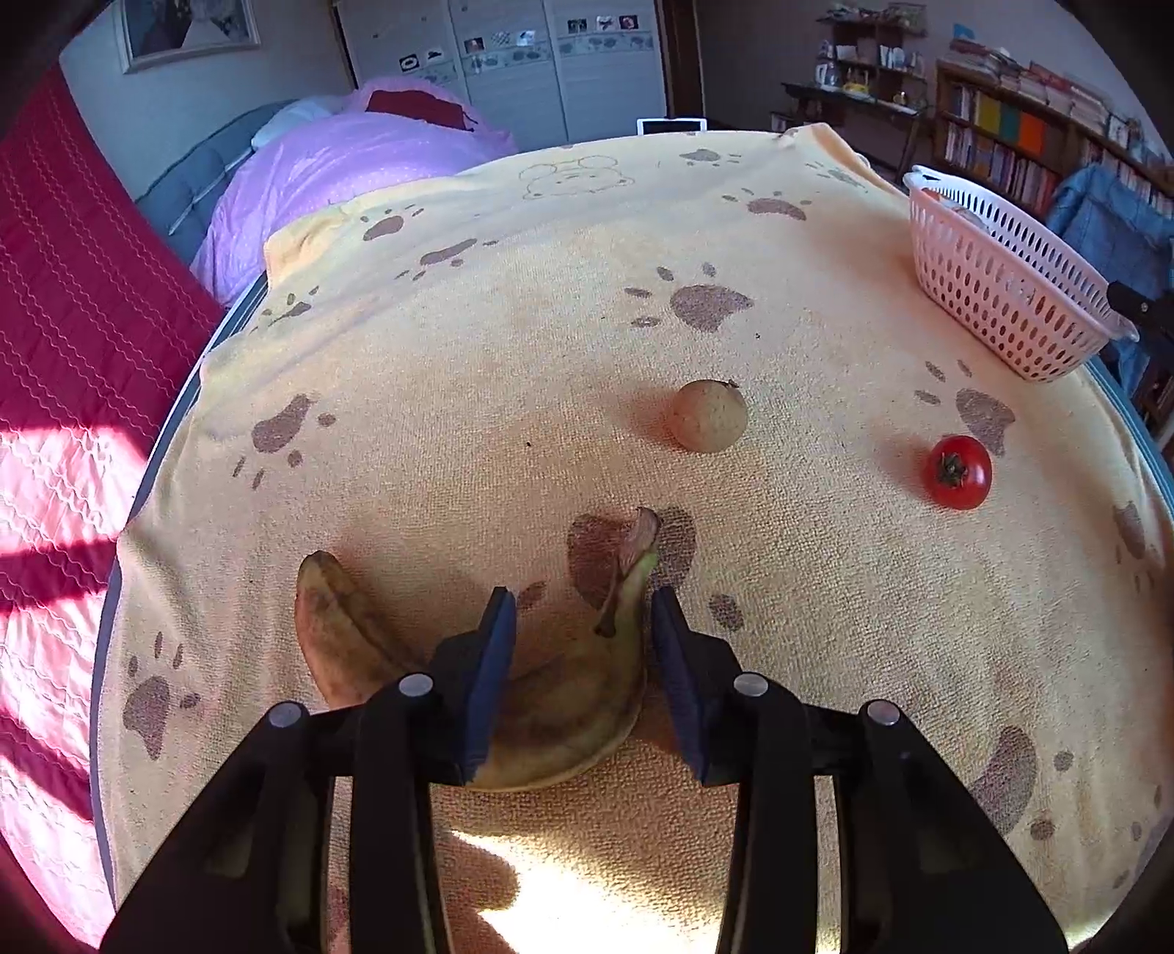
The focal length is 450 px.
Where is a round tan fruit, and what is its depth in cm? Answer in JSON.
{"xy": [708, 425], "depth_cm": 14.6}
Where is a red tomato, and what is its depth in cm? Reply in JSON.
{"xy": [956, 472], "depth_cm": 12.0}
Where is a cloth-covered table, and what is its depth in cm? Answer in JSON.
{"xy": [478, 352], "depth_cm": 20.7}
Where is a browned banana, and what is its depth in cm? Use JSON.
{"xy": [579, 704], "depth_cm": 9.9}
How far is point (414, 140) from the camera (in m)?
0.808
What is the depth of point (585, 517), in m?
0.153
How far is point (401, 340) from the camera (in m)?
0.222
